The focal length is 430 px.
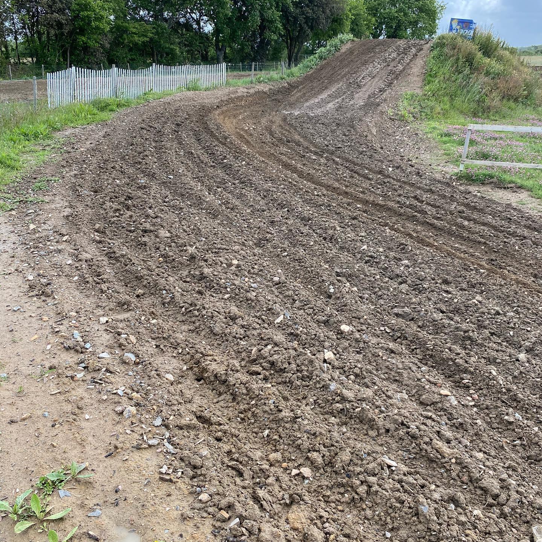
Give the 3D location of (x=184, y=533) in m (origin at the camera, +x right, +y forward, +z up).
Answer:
(-0.54, 2.69, -1.65)

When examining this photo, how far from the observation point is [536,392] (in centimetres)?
382

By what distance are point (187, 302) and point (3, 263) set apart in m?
2.66

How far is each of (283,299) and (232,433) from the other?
1.93 metres

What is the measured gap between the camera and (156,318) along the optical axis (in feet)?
15.6

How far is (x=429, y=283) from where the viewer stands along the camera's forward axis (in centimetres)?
541

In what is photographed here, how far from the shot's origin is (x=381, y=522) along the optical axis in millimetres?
2848

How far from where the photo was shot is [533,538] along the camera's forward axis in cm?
277

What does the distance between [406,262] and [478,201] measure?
3.44 metres

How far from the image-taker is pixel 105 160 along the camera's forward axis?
9446 mm

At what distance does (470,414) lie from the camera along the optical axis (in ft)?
11.8

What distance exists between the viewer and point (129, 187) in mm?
8063

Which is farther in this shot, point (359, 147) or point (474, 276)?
point (359, 147)

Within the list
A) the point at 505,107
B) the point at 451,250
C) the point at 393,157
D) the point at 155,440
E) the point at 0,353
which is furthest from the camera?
the point at 505,107

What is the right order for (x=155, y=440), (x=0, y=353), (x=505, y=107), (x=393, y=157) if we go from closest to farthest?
(x=155, y=440) < (x=0, y=353) < (x=393, y=157) < (x=505, y=107)

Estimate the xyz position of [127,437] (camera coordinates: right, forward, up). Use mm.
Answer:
(-1119, 3335, -1301)

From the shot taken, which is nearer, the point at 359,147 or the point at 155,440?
the point at 155,440

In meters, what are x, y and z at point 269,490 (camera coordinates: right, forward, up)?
(-0.01, 3.01, -1.55)

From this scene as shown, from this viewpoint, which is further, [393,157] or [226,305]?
[393,157]

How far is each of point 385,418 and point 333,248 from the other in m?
3.09

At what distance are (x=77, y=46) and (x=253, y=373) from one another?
36.1 metres

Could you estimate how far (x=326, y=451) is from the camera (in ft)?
10.7

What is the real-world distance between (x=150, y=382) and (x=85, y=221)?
12.7ft
